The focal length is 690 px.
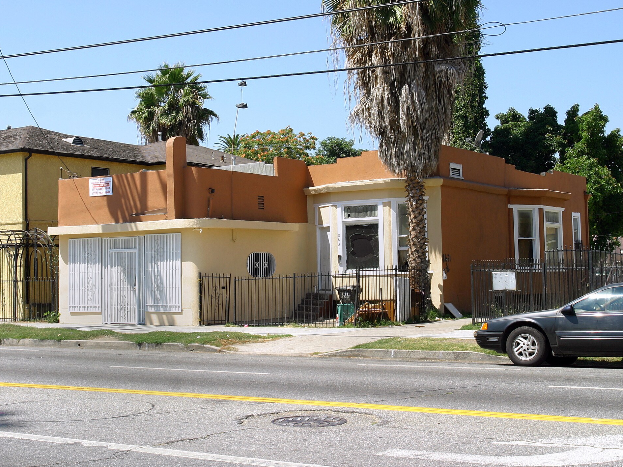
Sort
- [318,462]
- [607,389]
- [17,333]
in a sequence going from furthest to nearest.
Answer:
[17,333] > [607,389] > [318,462]

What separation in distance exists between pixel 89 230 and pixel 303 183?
7.05 metres

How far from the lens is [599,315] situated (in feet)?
36.4

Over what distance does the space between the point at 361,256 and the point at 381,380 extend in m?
11.6

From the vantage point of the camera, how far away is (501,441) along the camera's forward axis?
6152mm

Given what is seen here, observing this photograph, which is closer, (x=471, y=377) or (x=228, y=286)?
(x=471, y=377)

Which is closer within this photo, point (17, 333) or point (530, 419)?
point (530, 419)

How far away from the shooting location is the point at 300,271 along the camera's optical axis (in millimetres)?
23061

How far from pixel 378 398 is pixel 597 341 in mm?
4473

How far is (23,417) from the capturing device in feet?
24.8

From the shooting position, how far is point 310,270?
23219 millimetres

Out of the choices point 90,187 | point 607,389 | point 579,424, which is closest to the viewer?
point 579,424

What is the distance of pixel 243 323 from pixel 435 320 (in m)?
5.59

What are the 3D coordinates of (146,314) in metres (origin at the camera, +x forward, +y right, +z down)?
(20.82, -4.95, 2.43)

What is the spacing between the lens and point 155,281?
20.6 m

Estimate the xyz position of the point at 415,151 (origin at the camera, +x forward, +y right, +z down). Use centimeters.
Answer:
(1920, 287, -228)

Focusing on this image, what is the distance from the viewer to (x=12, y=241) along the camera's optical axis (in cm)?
2423

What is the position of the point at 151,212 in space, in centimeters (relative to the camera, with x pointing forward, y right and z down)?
(2062, -477, -61)

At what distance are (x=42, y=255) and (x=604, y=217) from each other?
84.2 ft

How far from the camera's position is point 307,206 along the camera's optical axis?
23.4 m

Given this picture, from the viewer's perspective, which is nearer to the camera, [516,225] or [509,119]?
[516,225]

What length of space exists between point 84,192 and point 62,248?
2.06 meters

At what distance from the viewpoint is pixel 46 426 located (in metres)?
7.08
